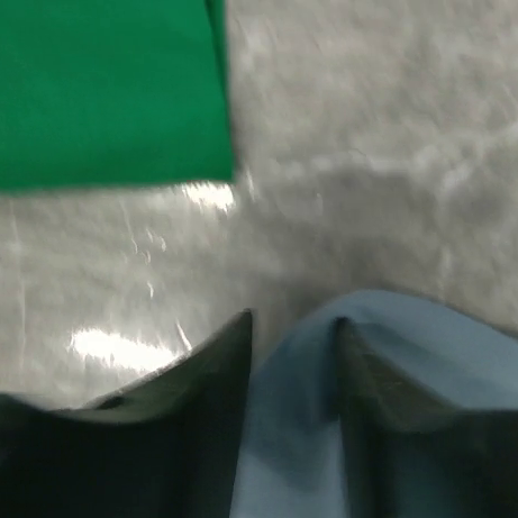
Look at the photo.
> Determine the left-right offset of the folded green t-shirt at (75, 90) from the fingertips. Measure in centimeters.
Left by 6.8 centimeters
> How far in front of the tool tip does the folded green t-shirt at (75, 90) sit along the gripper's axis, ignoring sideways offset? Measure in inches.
1.9 inches
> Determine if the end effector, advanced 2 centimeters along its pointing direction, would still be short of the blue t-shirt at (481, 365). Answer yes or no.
No
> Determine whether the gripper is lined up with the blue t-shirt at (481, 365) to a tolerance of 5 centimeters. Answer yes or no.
No
